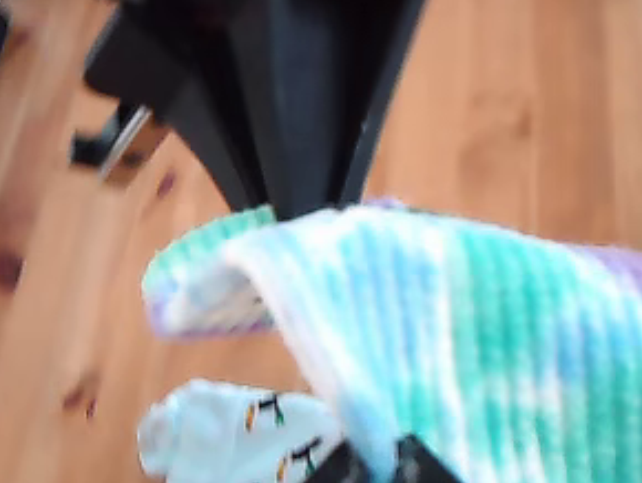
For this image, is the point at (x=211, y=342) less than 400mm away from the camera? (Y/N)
N
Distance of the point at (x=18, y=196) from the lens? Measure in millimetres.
769
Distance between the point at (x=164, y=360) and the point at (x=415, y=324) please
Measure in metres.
0.487
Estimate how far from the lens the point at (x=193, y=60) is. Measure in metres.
0.231
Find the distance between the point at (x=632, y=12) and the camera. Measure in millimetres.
615
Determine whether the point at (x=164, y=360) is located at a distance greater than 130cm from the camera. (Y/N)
N
